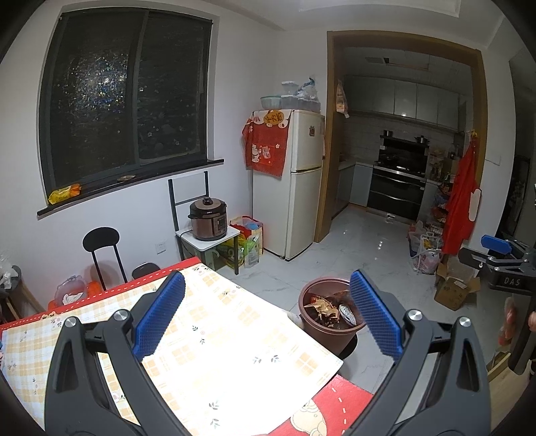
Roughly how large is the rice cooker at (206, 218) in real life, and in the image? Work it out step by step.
Actual size ≈ 31.9 cm
Endpoints: (206, 197), (208, 240)
Size in the image = √((208 - 206)² + (240 - 197)²) = 43 px
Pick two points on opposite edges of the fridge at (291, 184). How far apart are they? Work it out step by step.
Actual size ≈ 65.4 cm
Endpoints: (253, 181), (320, 187)
Size in the image = √((320 - 253)² + (187 - 181)²) = 67 px
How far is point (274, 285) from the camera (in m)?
1.67
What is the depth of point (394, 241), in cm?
233.9
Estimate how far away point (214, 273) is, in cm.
68.4
